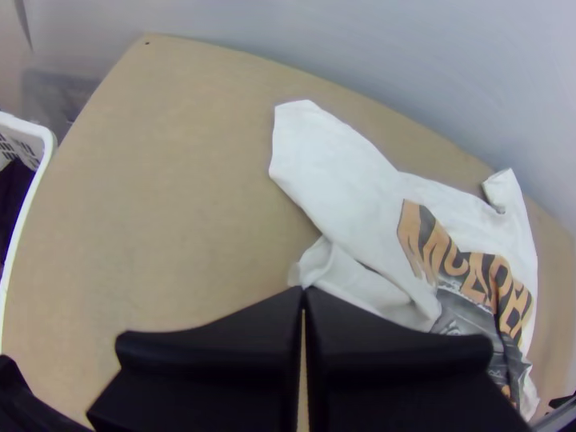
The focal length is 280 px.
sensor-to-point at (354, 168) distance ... 31.0 centimetres
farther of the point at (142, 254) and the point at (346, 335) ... the point at (142, 254)
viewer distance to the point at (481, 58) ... 28.1 centimetres
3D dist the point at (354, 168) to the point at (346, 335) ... 27.6 centimetres
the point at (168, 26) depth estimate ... 33.9 centimetres
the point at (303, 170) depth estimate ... 30.8 centimetres
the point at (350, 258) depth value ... 26.9 centimetres
